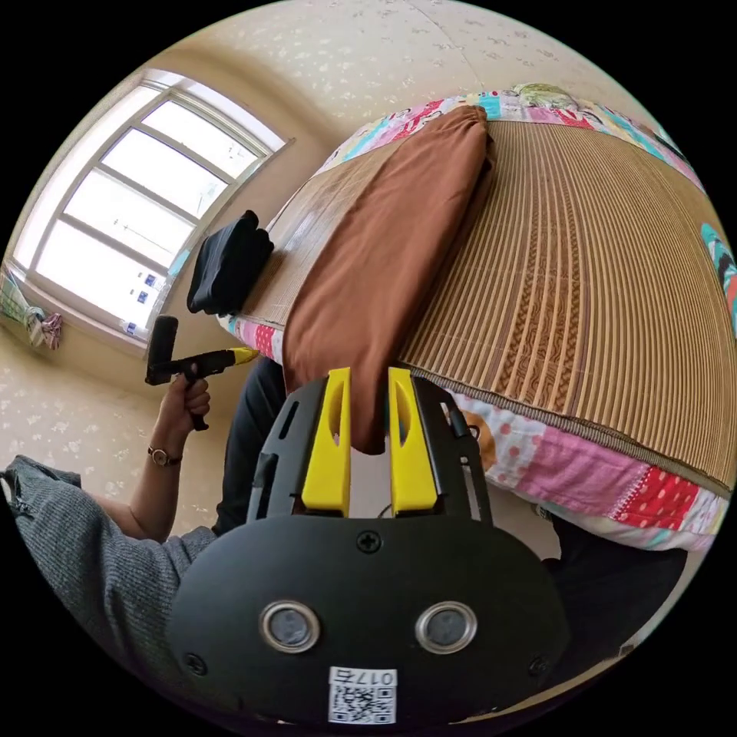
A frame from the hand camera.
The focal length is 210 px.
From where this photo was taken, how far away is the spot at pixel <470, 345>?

Estimated at 18.7 cm.

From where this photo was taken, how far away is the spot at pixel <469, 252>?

Estimated at 21.7 cm.

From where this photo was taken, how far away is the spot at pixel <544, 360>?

Estimated at 14.4 cm.

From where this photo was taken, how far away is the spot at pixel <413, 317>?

Estimated at 22.9 cm.

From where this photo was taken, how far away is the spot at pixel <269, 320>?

Estimated at 43.4 cm.

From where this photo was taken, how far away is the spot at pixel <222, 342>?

Estimated at 125.3 cm.

